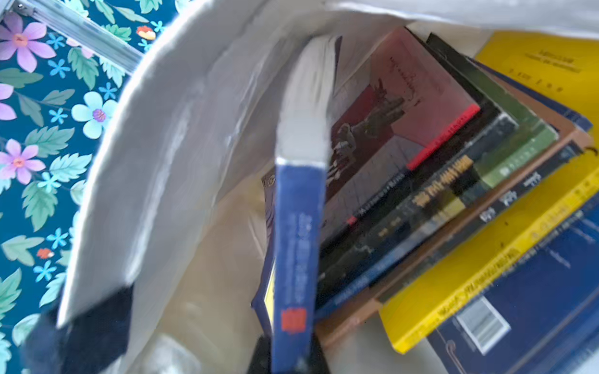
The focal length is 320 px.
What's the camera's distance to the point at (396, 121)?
around 217 mm
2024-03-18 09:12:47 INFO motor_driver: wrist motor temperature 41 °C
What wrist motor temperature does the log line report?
The log line reports 41 °C.
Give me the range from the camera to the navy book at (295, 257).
around 65 mm
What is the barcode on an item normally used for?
It is scanned to identify the item, for example when it is sold.
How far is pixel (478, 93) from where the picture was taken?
around 179 mm
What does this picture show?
It shows a view down into a pale bag holding a number of books, next to a floral-patterned fabric.
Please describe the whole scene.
Several books are piled inside what looks like a white bag, and a slim blue one stands close to the camera near the middle. The pile includes books with yellow, navy, dark and reddish covers. A blue fabric with a pattern of flowers and leaves is visible on the left.
